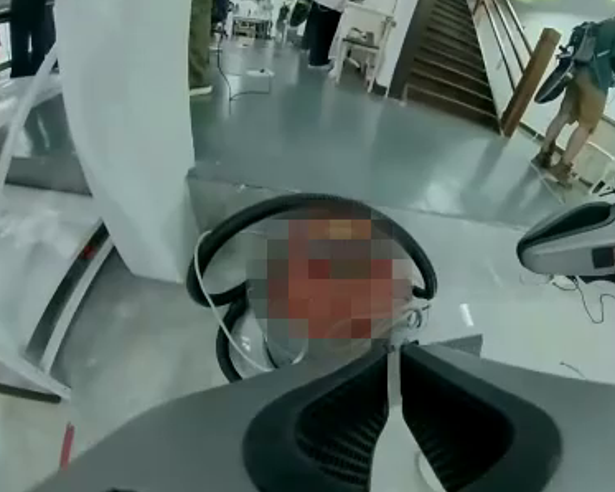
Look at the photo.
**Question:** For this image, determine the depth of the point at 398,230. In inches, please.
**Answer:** 21.8 inches.

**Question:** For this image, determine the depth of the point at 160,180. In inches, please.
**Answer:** 25.8 inches.

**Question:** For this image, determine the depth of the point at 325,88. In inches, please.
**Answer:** 74.8 inches.

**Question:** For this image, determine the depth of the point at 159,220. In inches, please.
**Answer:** 26.8 inches.

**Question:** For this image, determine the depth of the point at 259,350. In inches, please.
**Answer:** 28.0 inches.

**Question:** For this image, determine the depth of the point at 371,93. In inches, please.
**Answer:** 82.0 inches.

